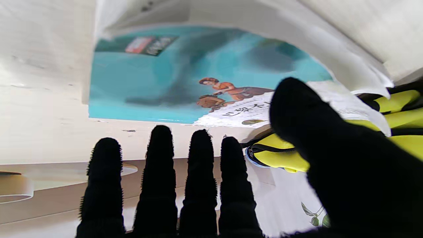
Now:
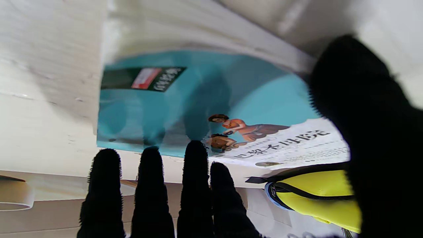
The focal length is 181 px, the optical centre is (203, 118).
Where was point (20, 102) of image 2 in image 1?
[18, 92]
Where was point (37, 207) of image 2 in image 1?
[37, 196]
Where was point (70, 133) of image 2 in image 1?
[63, 116]
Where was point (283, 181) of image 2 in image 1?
[258, 142]
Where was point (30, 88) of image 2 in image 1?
[26, 78]
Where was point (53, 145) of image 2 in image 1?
[48, 131]
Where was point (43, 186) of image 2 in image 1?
[40, 176]
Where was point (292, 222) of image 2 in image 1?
[275, 181]
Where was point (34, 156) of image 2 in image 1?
[29, 145]
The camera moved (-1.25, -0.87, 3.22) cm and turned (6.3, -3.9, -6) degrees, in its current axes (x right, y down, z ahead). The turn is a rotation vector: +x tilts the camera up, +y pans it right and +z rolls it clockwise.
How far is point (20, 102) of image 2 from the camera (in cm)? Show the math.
In image 1: (18, 92)
Lens distortion: small
Corrected for the turn = (18, 92) rotated by (-6.3, 3.9, 6) degrees = (46, 96)
Shift in x = 46 - 20 = 26 px
Pixels from centre = 46 - 203 = -157 px
Depth = (focal length × move right - pixels from centre × move ahead) / shift = (181 × (-1.25) - (-157) × 3.22) / 26 = (-226.25 - (-505.54)) / 26 = 279.29 / 26 = 10.7 cm
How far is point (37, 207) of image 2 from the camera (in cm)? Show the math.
In image 1: (37, 196)
Lens distortion: small
Corrected for the turn = (37, 196) rotated by (-6.3, 3.9, 6) degrees = (43, 198)
Shift in y = 198 - 207 = -9 px, too small to triangulate
Estimated depth ≈ 40.5 cm
